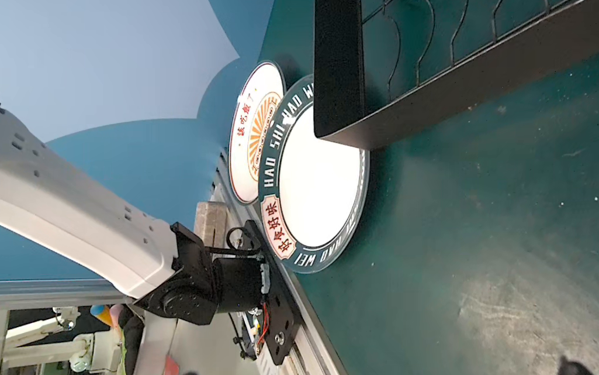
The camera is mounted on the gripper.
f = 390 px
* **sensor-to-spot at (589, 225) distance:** 7.5 inches
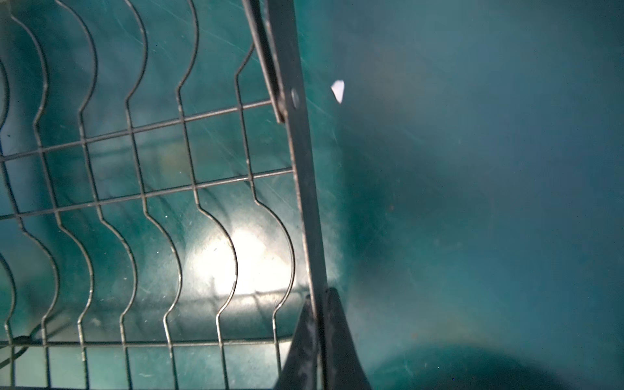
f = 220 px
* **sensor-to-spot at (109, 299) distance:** 6.4 inches
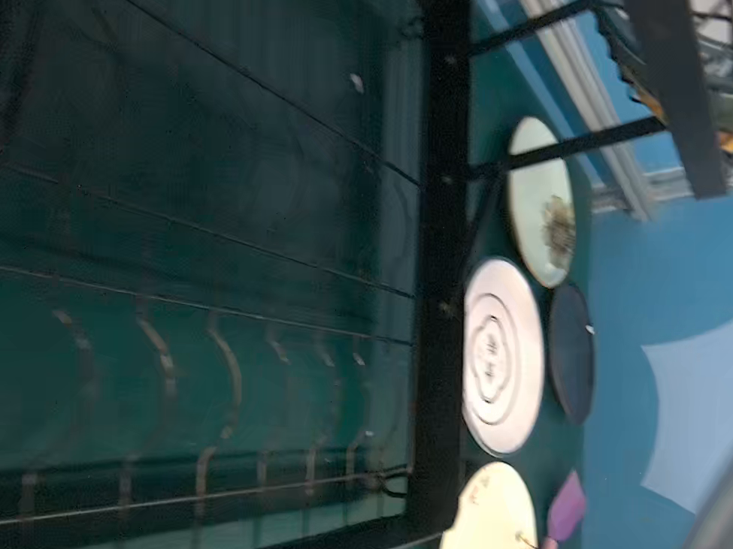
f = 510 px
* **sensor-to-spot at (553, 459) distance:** 25.0 inches
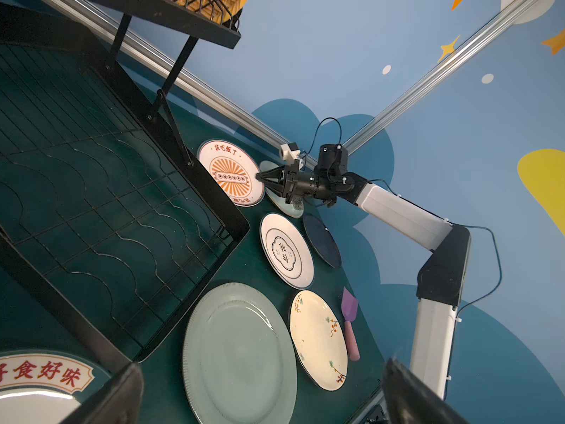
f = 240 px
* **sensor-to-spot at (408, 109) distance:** 35.6 inches
